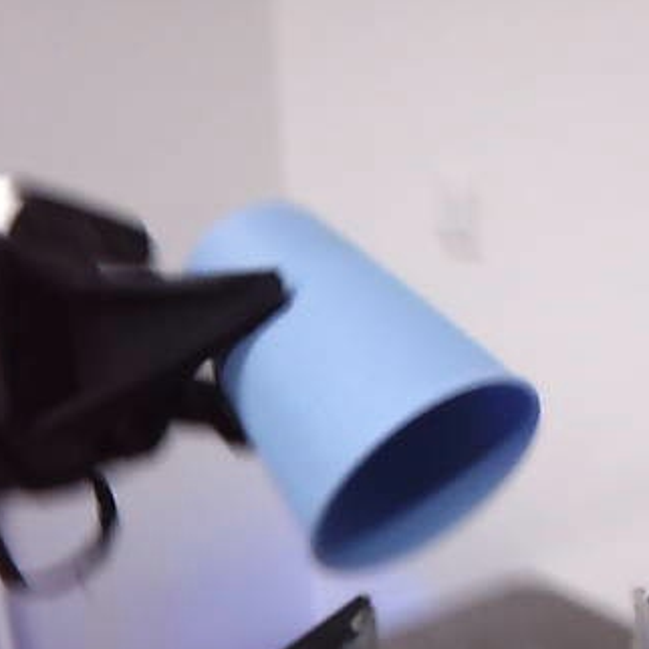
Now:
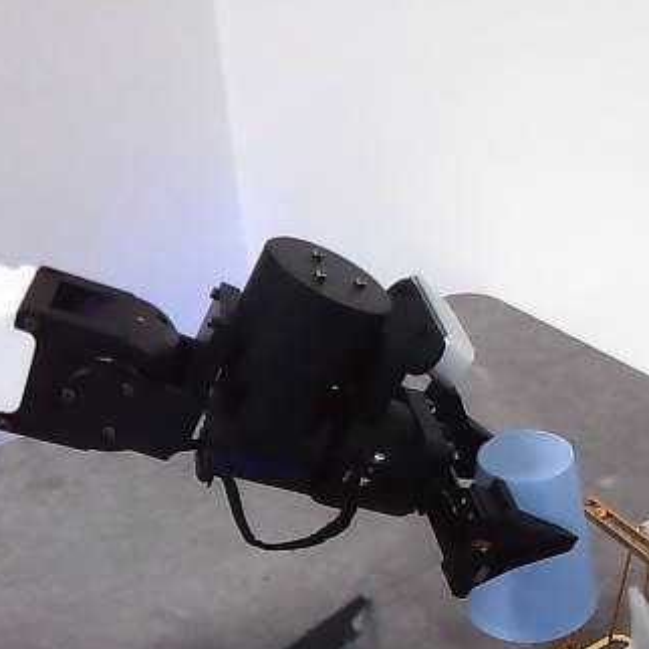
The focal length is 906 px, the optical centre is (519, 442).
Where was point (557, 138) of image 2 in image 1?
[607, 440]
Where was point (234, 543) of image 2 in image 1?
out of view
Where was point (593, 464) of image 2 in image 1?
out of view
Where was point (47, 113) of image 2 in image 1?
hidden
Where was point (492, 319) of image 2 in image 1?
[552, 608]
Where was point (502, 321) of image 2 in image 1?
[562, 610]
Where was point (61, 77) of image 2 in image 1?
hidden
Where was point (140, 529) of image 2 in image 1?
out of view
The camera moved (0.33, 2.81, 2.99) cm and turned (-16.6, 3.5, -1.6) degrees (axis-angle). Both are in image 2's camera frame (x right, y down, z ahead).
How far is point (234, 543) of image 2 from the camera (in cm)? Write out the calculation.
Match in image 1: out of view, so can't triangulate
Depth ≈ 79.1 cm
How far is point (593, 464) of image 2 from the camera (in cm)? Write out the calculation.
Match in image 1: out of view, so can't triangulate
Depth ≈ 91.6 cm
